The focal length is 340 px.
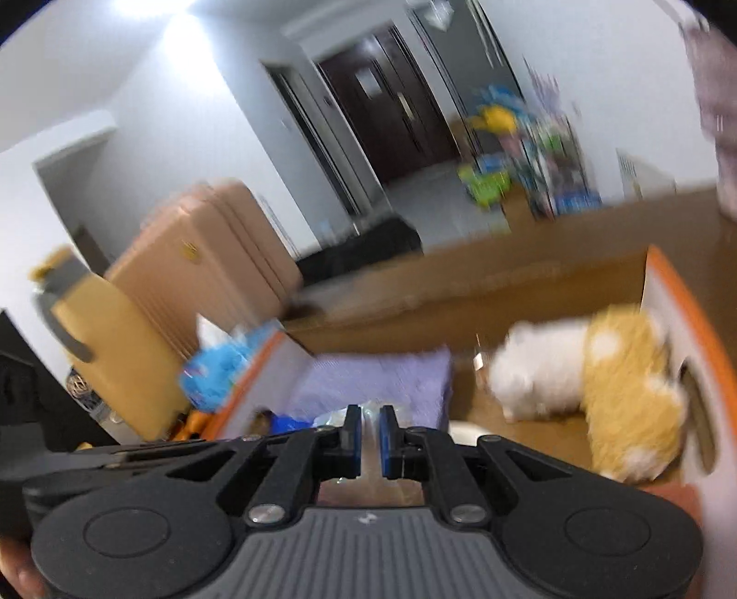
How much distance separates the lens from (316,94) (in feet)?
11.276

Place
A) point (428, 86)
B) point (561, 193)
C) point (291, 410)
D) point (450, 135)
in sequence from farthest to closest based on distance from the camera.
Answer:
point (450, 135) > point (428, 86) > point (561, 193) > point (291, 410)

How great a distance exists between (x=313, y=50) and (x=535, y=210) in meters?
3.772

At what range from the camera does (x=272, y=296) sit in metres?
0.483

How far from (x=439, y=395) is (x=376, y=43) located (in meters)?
4.731

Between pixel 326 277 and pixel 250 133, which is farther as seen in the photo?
pixel 250 133

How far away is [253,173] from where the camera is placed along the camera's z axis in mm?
2447

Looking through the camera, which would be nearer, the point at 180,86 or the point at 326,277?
the point at 326,277

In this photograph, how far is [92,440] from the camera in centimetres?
40.6

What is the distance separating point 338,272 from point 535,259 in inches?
34.93

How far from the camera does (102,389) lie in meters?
0.367

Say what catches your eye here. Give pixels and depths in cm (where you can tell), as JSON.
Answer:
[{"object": "clear plastic bag", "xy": [336, 417]}, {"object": "folded lilac cloth", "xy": [378, 382], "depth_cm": 26.4}, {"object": "tan suitcase", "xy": [207, 258], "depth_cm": 40.0}, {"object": "blue tissue pack", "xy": [216, 372], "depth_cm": 36.2}]

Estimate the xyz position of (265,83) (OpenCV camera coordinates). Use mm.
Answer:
(-987, -2355, 2493)

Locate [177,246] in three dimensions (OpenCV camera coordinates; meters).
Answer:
(-0.256, -0.115, 0.393)

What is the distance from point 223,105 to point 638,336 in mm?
2951

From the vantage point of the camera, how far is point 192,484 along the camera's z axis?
61 mm

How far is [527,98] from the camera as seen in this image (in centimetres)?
188.4

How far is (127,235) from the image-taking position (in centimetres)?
306.9
